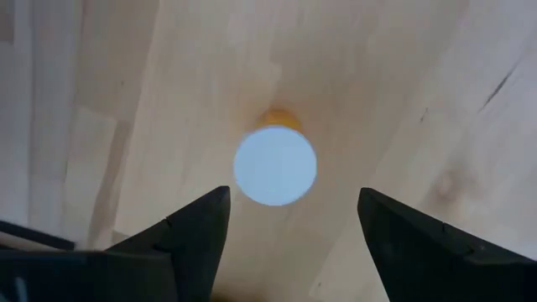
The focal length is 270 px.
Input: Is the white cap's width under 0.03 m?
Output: No.
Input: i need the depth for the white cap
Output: Roughly 0.144 m.
